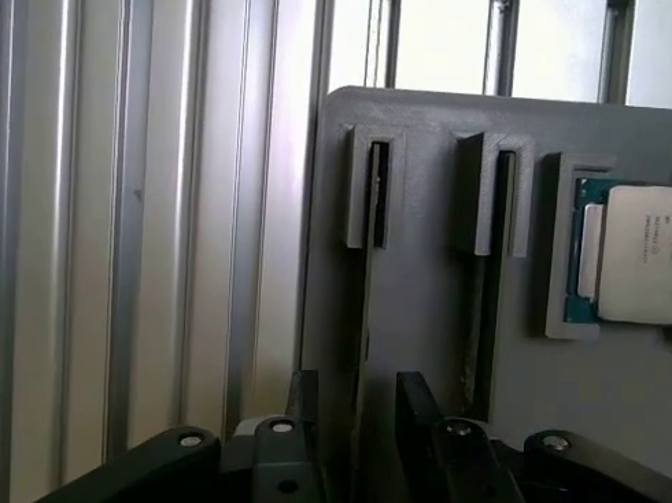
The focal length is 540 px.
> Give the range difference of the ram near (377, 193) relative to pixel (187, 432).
2in
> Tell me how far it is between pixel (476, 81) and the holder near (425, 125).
1in
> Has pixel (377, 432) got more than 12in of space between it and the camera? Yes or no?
no
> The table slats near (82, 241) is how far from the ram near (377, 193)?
4in
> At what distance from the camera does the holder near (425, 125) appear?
7in
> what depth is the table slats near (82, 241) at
7in
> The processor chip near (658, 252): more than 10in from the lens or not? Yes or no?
no
